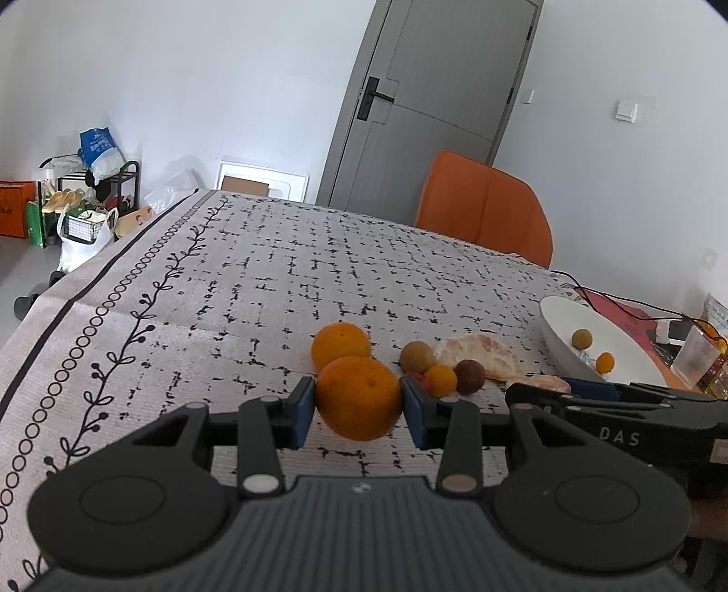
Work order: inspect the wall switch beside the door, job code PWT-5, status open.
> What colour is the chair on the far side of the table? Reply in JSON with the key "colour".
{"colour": "orange"}
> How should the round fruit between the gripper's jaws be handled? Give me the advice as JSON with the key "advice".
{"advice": "Hold it gently around its middle with just enough force to stop it slipping, so the skin isn't bruised or split."}
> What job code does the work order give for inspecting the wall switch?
The job code is PWT-5.
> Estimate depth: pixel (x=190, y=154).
146.1 centimeters
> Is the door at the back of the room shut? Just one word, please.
Yes
